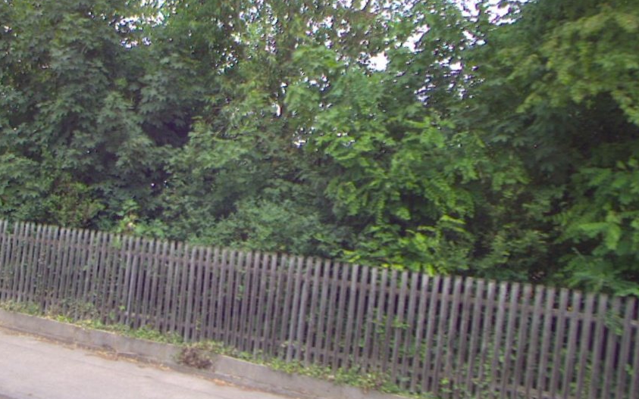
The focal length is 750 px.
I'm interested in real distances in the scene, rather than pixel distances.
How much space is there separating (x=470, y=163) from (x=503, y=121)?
206 cm

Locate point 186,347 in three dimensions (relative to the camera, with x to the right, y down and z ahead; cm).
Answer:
(-158, 169, 873)

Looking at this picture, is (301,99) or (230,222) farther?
(230,222)

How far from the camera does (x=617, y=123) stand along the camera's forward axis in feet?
28.4

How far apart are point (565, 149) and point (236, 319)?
4048mm

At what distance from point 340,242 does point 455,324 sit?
1.57 m

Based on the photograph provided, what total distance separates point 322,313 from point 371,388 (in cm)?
94

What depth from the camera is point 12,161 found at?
10938 mm

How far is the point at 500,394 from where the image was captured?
7522 millimetres

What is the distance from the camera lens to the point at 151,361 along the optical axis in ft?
28.7

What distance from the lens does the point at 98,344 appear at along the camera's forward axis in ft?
29.9

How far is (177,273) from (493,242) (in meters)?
3.60

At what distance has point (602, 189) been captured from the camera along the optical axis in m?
7.75

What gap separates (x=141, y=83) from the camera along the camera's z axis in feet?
36.9

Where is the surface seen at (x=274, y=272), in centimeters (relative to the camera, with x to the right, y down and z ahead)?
(-52, 80, 850)

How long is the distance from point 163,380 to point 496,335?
11.4 feet

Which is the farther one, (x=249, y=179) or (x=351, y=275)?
(x=249, y=179)

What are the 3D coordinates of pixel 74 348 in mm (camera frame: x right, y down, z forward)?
(-3086, 1815, 9039)

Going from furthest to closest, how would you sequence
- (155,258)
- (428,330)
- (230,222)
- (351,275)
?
(230,222), (155,258), (351,275), (428,330)

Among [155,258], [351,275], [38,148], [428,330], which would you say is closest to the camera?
[428,330]

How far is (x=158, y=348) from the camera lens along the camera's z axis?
29.0ft

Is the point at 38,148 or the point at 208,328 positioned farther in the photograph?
the point at 38,148

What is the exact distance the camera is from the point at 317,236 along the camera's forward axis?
8368mm
